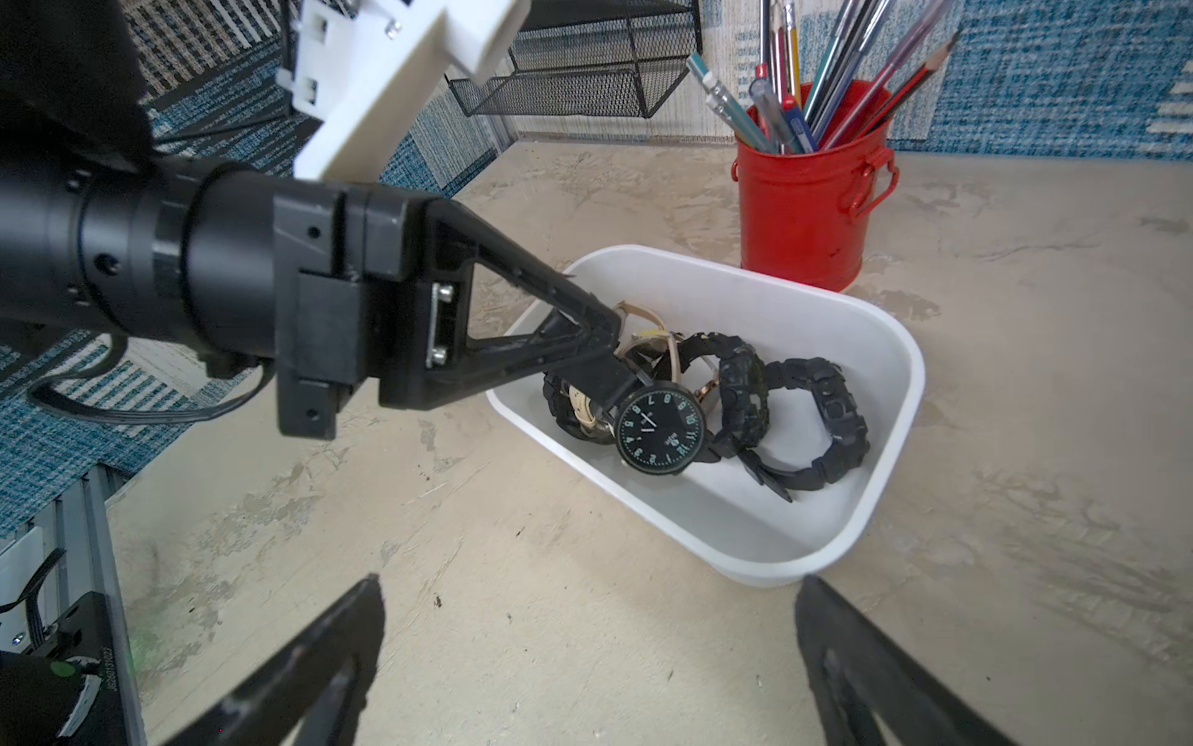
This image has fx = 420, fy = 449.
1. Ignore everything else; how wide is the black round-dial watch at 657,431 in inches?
Roughly 1.7 inches.
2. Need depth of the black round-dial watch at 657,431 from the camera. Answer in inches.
Roughly 7.9 inches.
